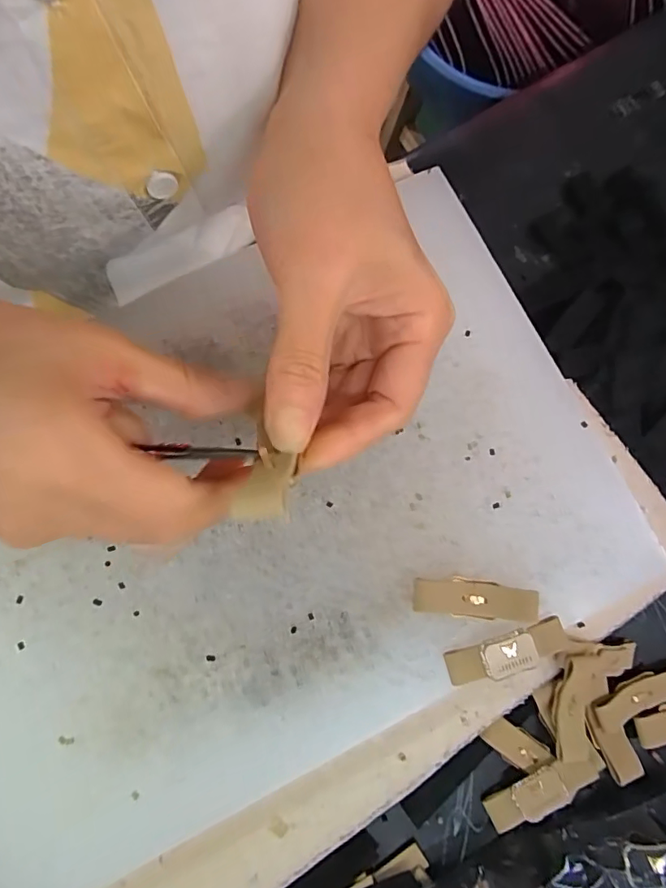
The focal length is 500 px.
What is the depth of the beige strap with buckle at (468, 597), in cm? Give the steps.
Opposite edges: (413, 591), (539, 606)
Physical size ≈ 6.2 cm
Apparent size = √((539 - 413)² + (606 - 591)²) = 127 px
Depth = focal length · physical size / apparent size = 500 · 6.2 / 127 = 24.4 cm
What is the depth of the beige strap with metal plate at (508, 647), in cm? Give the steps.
Opposite edges: (449, 676), (570, 635)
Physical size ≈ 6.1 cm
Apparent size = √((570 - 449)² + (676 - 635)²) = 128 px
Depth = focal length · physical size / apparent size = 500 · 6.1 / 128 = 23.8 cm
